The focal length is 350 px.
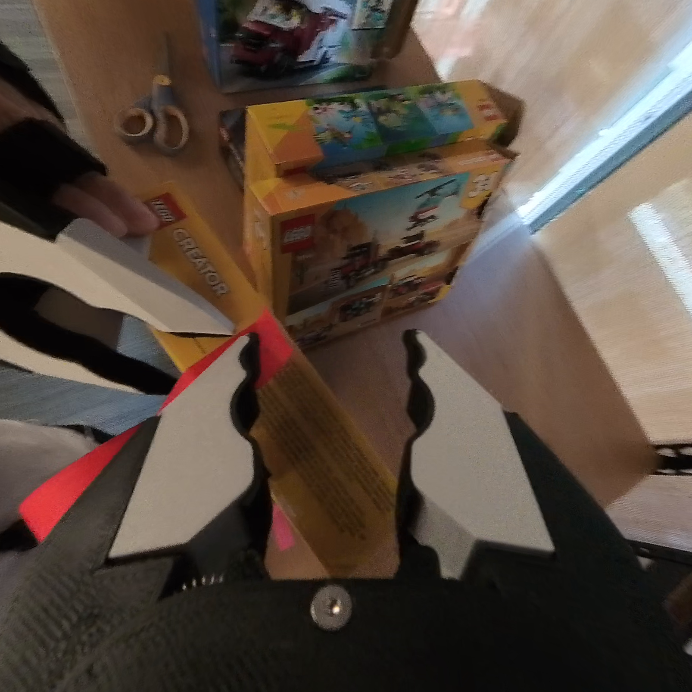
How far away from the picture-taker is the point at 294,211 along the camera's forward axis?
0.876 ft

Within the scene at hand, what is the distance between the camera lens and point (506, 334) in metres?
0.54

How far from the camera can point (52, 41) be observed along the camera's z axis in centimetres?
47.1

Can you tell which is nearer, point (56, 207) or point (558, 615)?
point (558, 615)

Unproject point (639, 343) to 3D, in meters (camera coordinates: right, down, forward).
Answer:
(0.438, -0.001, 0.532)

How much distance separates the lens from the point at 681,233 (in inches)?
18.09

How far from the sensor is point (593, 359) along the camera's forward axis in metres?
0.58

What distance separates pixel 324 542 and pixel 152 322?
0.356 ft

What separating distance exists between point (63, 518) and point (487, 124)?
0.45 m

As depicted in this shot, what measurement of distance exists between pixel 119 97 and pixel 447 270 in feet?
1.60

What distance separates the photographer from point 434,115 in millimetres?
352

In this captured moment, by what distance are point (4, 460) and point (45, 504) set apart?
0.32 m

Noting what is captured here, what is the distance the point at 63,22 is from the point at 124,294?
2.057 ft

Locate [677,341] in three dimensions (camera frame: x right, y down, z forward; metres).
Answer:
(0.457, -0.004, 0.492)

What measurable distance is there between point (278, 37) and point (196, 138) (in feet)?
0.57

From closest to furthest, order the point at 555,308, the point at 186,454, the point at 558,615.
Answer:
1. the point at 558,615
2. the point at 186,454
3. the point at 555,308

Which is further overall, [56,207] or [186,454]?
[56,207]

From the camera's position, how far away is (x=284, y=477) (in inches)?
5.41

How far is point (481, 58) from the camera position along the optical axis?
24.18 inches

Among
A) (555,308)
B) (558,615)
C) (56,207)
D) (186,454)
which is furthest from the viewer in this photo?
(555,308)

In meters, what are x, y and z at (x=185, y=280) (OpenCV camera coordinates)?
(-0.071, -0.028, 0.152)

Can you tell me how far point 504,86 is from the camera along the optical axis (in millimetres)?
596
